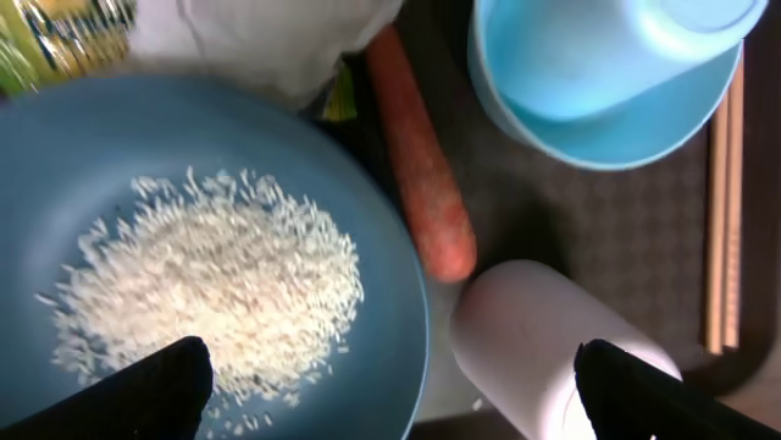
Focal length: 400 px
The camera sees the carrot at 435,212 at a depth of eighteen centimetres.
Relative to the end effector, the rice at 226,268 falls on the left.
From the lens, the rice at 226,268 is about eighteen centimetres away.
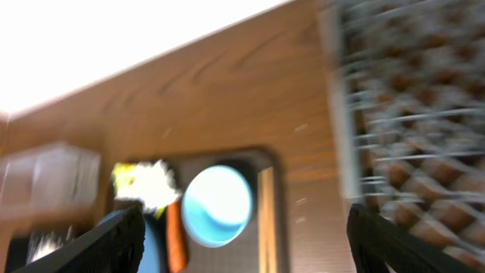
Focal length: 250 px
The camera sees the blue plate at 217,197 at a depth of forty-three centimetres.
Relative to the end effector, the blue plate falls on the left.
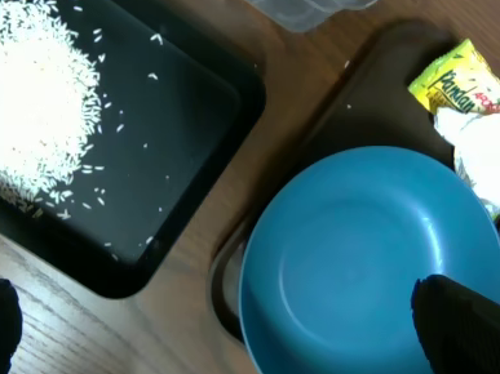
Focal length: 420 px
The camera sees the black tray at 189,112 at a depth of thirty-three centimetres.
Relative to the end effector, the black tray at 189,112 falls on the left.
